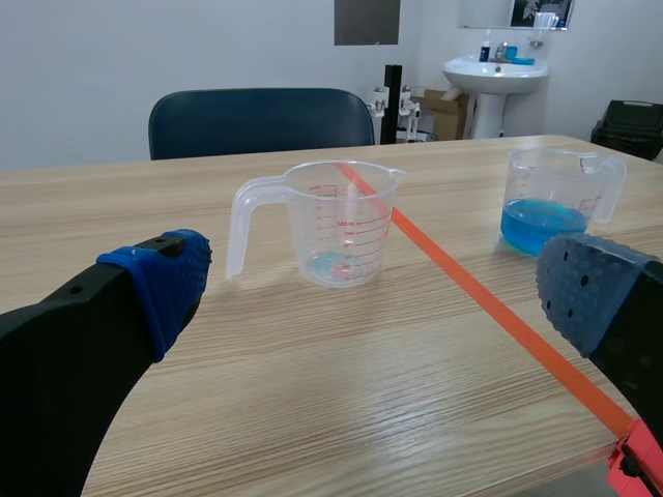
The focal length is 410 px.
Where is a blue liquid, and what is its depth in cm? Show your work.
Location: (530, 222)
Opposite edges: (535, 253), (549, 202)
Size in the image = √((549 − 535)² + (253 − 202)²) = 53 px
Actual size ≈ 5.1 cm
Distance from the camera = focal length × actual size ÷ size in the image = 410 × 5.1 ÷ 53 = 39.5 cm
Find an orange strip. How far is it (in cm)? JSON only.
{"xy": [602, 406], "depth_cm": 23.9}
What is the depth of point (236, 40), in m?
1.94
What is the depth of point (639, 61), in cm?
240.0
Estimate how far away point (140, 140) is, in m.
1.98
